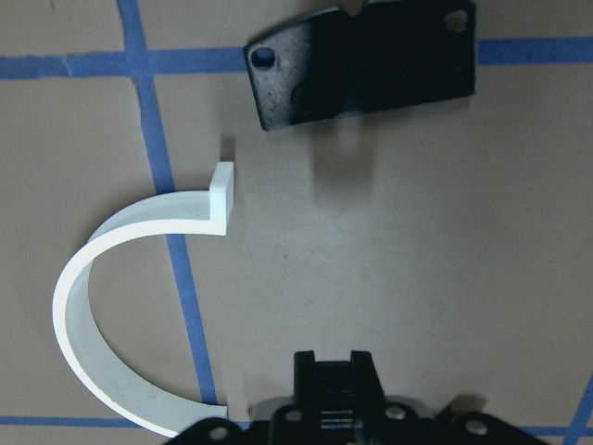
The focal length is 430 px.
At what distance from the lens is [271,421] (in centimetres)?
11.5

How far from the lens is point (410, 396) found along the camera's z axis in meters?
0.276

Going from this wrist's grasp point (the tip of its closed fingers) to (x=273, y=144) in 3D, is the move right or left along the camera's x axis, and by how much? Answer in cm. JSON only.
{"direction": "left", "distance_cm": 2.4}

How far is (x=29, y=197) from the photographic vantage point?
215mm

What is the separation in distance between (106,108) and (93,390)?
0.538 feet

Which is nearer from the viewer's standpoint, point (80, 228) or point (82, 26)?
point (82, 26)

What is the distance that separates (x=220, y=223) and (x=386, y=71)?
9.3cm

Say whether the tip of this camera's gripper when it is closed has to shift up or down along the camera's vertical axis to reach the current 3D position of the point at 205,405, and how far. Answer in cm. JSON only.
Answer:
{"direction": "down", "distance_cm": 6.4}

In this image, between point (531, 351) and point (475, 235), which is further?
point (531, 351)

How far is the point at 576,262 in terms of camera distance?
221 mm

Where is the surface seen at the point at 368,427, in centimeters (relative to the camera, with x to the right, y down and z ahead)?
(1.8, 5.3, 11.2)

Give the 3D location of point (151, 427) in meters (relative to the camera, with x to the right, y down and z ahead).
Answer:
(-0.093, 0.129, 0.271)

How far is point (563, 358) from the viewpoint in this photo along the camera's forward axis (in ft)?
0.833

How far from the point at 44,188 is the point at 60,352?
116 mm

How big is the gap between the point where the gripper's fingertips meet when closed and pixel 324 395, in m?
0.027

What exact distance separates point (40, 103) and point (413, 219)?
0.593 feet

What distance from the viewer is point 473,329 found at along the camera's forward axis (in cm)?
24.6

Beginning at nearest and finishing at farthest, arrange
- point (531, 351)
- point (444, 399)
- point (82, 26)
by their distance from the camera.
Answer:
1. point (82, 26)
2. point (531, 351)
3. point (444, 399)

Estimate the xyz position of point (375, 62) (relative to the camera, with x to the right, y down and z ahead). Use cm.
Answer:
(3.0, -6.3, 16.8)

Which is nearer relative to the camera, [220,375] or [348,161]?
[348,161]

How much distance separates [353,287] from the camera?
23.4 cm

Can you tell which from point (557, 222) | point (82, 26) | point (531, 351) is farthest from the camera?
point (531, 351)

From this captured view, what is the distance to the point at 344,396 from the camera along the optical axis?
0.441 ft

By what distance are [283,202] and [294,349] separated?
9.9 cm

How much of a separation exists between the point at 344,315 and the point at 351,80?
0.132m

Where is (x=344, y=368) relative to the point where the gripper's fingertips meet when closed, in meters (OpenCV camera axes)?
(0.003, -0.009, -0.015)

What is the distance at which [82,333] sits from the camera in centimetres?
24.4
